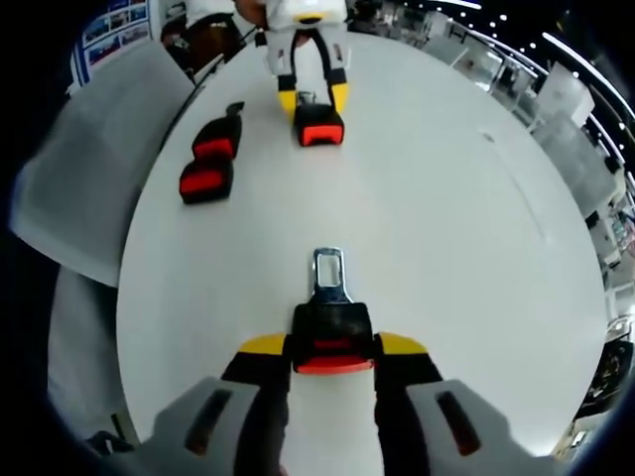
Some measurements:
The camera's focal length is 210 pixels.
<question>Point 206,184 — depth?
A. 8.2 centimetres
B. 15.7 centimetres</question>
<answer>B. 15.7 centimetres</answer>
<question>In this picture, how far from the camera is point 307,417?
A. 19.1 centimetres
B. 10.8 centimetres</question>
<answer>B. 10.8 centimetres</answer>
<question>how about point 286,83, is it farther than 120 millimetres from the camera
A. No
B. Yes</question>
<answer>B. Yes</answer>
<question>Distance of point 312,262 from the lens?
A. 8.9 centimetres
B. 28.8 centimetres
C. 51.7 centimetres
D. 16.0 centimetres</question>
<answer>D. 16.0 centimetres</answer>
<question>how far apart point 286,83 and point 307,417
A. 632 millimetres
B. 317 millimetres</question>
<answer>B. 317 millimetres</answer>
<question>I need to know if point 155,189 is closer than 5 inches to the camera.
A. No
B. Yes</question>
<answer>A. No</answer>
